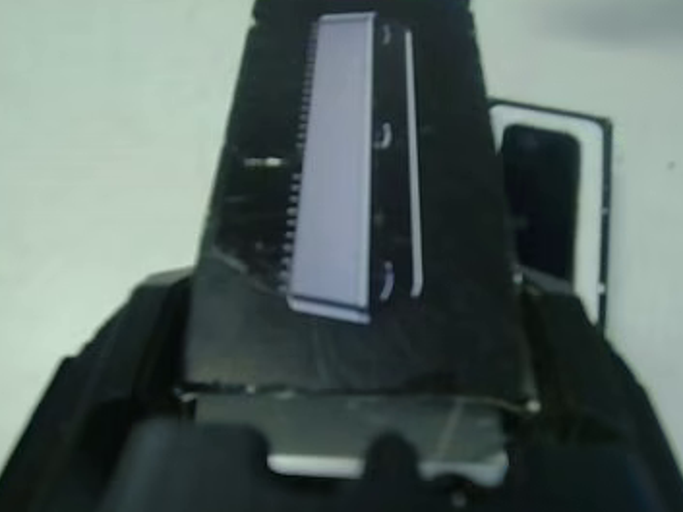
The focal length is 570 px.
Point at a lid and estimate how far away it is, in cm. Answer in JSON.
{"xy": [351, 209], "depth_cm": 9.7}
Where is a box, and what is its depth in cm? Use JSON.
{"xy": [596, 209], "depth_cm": 18.9}
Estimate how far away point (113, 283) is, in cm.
19.8
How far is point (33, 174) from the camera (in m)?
0.218
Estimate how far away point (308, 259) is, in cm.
9.2
